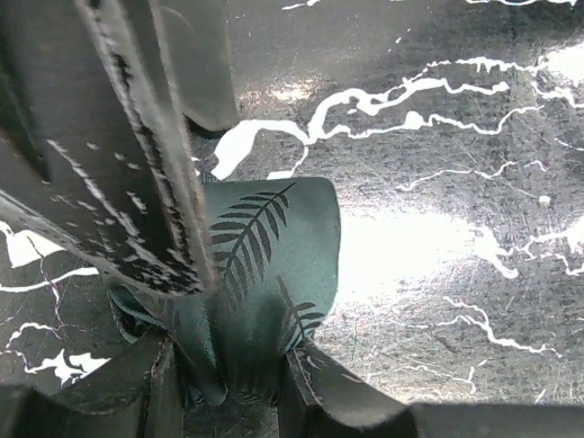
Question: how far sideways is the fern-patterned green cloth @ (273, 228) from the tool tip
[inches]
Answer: 0.4 inches to the right

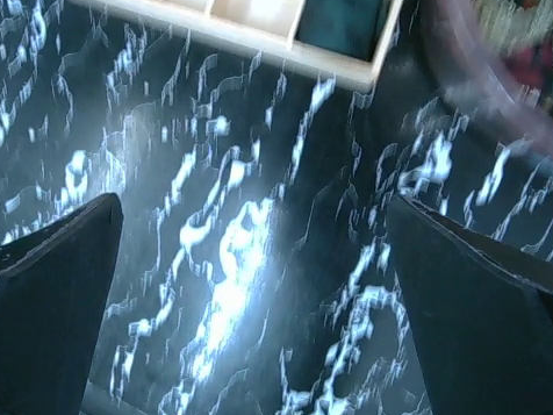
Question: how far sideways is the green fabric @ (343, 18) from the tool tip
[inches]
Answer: 2.8 inches to the right

